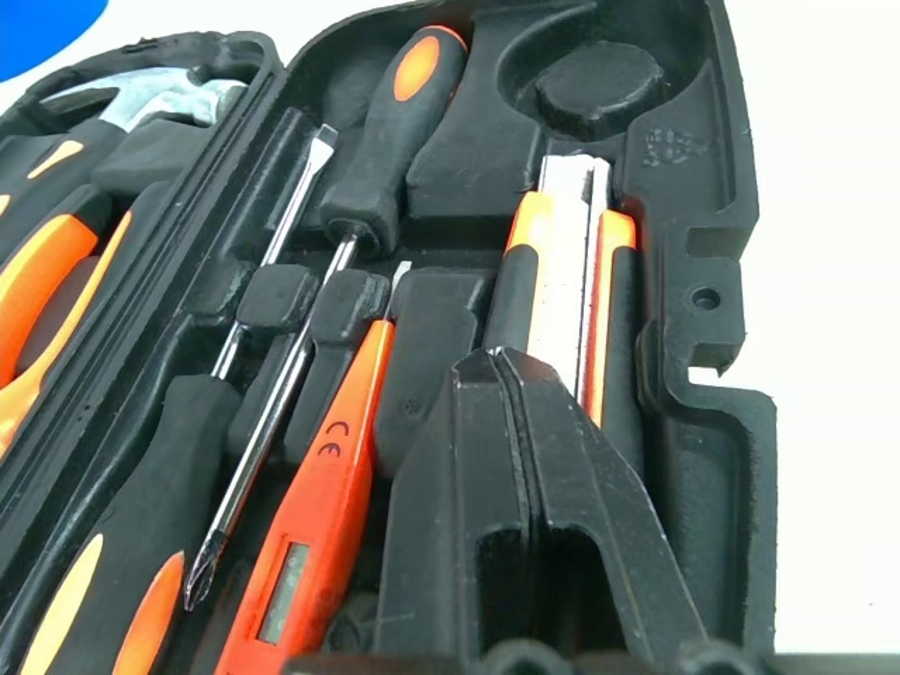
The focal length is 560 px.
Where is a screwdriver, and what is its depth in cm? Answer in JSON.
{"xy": [304, 563], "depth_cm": 9.2}
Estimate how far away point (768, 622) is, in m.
0.072
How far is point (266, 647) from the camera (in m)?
0.087
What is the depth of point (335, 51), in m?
0.187
